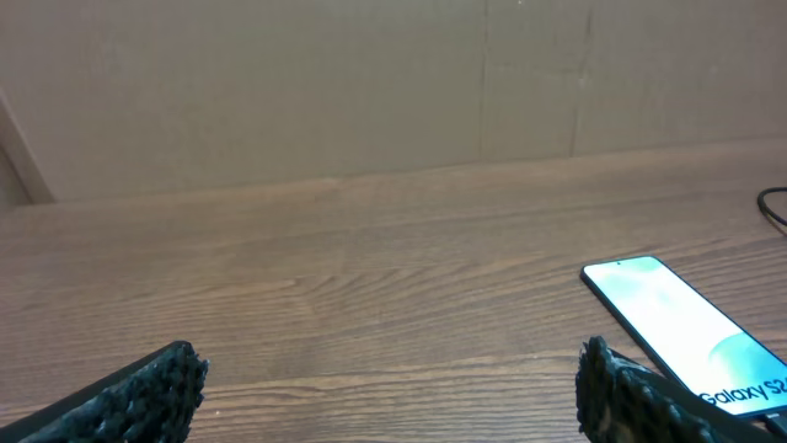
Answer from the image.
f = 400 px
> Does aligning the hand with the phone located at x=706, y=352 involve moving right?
Yep
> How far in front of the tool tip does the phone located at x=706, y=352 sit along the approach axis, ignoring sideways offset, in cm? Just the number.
14.1
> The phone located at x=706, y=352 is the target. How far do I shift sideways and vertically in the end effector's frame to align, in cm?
right: 22.2, down: 13.4
